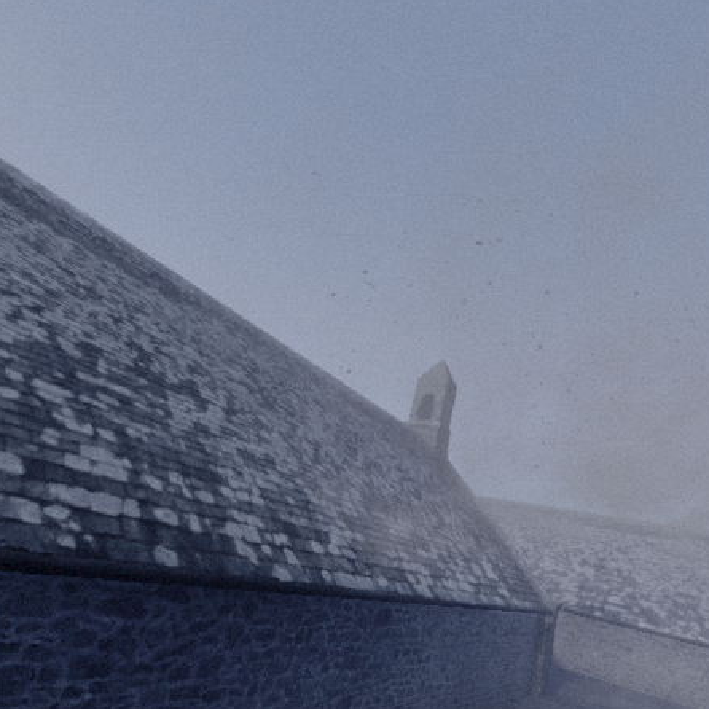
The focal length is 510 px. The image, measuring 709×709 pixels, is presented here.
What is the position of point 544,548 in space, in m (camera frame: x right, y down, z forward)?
(12.06, 12.44, 30.57)

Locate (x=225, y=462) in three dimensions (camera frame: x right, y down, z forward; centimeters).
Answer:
(-213, 187, 868)

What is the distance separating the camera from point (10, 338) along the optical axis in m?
7.15

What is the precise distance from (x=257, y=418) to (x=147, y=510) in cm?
467

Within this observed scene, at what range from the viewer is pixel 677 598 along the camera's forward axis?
2464 centimetres

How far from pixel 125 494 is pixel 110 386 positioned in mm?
2156

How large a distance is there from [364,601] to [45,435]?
613cm

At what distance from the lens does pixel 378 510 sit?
1243 centimetres

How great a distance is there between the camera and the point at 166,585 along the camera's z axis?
618cm

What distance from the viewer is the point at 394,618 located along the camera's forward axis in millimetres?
10095

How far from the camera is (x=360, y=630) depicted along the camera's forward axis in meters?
9.18

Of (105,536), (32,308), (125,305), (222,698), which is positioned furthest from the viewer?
(125,305)

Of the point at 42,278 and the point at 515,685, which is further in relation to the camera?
the point at 515,685

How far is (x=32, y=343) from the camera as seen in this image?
24.3ft

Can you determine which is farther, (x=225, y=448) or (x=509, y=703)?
(x=509, y=703)

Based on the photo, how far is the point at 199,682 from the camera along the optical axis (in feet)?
21.2

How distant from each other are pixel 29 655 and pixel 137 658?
1204mm

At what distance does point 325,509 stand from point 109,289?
241 inches

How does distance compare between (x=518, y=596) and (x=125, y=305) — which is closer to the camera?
(x=125, y=305)

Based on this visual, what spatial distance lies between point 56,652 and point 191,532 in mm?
1899

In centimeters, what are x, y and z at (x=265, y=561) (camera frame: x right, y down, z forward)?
(-129, 309, 746)

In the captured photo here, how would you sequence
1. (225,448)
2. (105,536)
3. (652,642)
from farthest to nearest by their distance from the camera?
1. (652,642)
2. (225,448)
3. (105,536)

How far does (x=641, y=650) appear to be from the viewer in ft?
75.9
